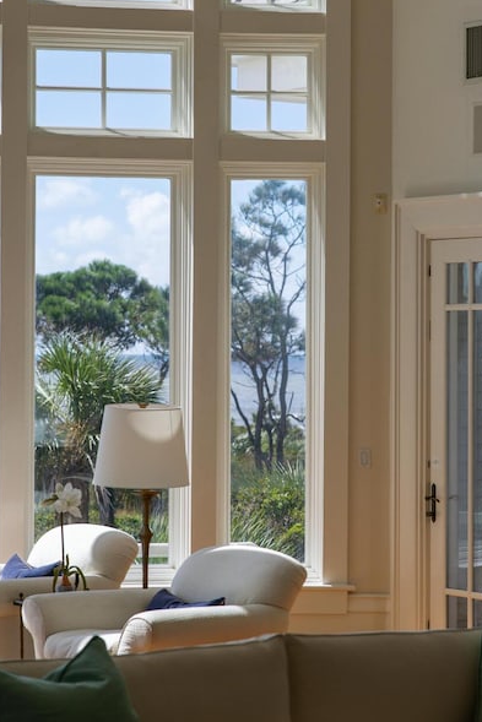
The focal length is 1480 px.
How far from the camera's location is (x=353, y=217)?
7.88 metres

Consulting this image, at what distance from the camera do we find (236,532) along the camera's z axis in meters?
8.00

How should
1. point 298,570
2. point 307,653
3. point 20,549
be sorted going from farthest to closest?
point 20,549, point 298,570, point 307,653

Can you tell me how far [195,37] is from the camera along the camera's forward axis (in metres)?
7.85

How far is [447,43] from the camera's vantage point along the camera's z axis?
7556 millimetres

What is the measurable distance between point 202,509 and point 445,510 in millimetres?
1276

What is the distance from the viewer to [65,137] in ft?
25.6

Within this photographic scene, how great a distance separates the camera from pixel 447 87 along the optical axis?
24.8 ft

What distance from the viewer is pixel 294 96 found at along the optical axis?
8016 millimetres

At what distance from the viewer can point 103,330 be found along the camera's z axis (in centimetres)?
798

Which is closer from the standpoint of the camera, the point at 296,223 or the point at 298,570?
the point at 298,570

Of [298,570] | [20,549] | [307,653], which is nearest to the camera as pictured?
[307,653]

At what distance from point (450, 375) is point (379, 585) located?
47.0 inches

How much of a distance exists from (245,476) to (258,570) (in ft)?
5.41

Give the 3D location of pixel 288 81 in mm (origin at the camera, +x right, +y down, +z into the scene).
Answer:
(260, -1522, 8014)

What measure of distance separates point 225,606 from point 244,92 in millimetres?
3024

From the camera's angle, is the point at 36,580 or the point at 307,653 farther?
the point at 36,580

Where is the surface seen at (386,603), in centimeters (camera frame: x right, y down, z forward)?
(77, 128, 783)

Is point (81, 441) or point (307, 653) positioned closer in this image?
point (307, 653)

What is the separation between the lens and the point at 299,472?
8.04 m

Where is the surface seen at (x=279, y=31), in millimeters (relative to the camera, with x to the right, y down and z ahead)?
(204, -1771, 7895)

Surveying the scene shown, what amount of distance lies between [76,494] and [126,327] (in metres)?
1.75

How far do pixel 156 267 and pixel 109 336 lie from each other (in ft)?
1.47
